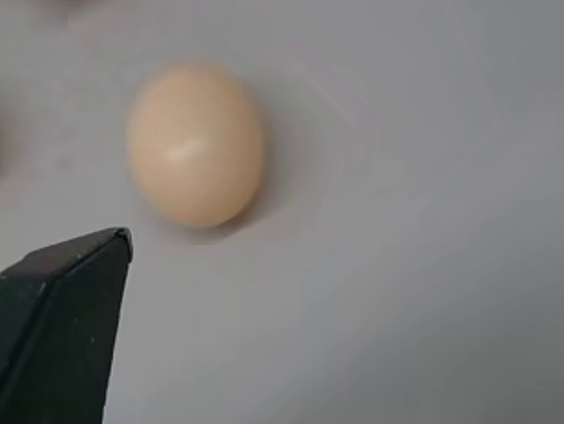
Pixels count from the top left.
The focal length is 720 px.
### What's the distance from my viewpoint to pixel [75, 180]?
Approximately 8.7 in

### Measured from the camera, is pixel [300, 170] farther than pixel [20, 52]? Write 1 for yes and 0 for no.
0

### Pixel [62, 83] is how far from the camera?
Approximately 9.4 in

### So which is further, pixel [267, 218] or pixel [35, 318]?
Pixel [267, 218]

### I want to know how far pixel [365, 145] is from the camera.
Approximately 8.2 in

